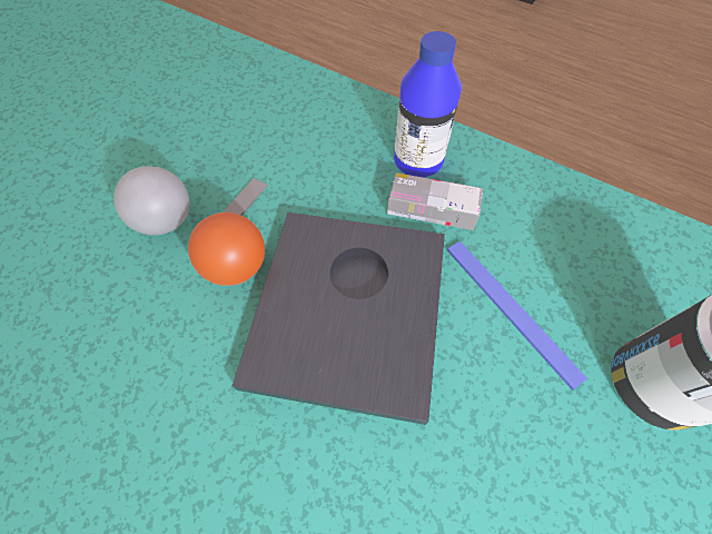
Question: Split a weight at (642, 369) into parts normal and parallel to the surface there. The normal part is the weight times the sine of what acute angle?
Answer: 0°

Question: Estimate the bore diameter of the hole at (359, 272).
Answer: 5.4 cm

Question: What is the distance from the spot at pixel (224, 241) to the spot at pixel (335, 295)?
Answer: 10.6 cm

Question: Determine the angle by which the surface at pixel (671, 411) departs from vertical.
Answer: 0°

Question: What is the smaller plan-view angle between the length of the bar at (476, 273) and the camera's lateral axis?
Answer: 57°

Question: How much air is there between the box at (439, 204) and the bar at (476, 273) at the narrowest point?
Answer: 1.9 cm

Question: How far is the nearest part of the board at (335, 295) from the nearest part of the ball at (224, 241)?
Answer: 0.8 cm

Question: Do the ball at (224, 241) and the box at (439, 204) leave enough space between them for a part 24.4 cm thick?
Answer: no

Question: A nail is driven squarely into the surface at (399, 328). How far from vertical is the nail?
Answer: 0°

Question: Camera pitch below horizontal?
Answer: 61°

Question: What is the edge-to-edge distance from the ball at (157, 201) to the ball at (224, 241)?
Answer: 3.3 cm

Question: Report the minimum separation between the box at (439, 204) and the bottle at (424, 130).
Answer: 2.2 cm

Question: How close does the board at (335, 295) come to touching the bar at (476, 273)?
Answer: 0.6 cm

